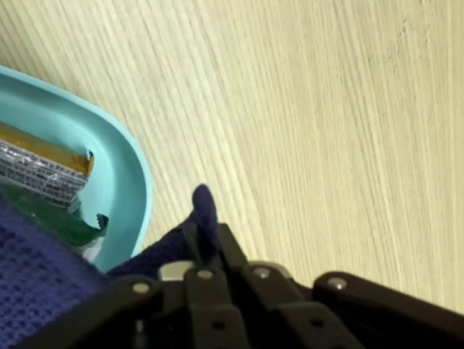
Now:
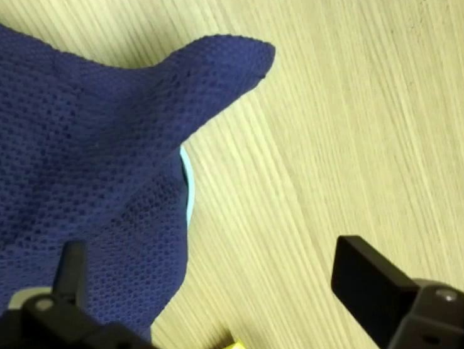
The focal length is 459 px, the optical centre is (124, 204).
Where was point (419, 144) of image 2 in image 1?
[386, 177]
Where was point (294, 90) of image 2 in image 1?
[266, 109]
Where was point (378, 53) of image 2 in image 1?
[353, 80]
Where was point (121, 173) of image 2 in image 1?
moved
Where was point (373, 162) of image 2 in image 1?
[339, 191]
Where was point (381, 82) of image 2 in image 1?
[354, 111]
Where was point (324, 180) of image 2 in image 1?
[288, 205]
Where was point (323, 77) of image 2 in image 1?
[296, 98]
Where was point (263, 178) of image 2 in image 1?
[227, 197]
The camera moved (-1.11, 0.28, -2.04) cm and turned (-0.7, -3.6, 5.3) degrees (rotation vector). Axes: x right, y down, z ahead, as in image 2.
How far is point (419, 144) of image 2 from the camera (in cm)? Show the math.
Match in image 1: (386, 177)
Lens distortion: small
Corrected for the turn = (386, 177) rotated by (0.7, 3.6, -5.3) degrees = (422, 144)
Parallax in x = 422 - 419 = 3 px, too small to triangulate
Depth by eye: about 35.1 cm
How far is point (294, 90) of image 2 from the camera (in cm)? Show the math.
Match in image 1: (266, 109)
Lens distortion: small
Corrected for the turn = (266, 109) rotated by (0.7, 3.6, -5.3) degrees = (289, 87)
Parallax in x = 289 - 294 = -5 px, too small to triangulate
Depth by eye: about 31.0 cm
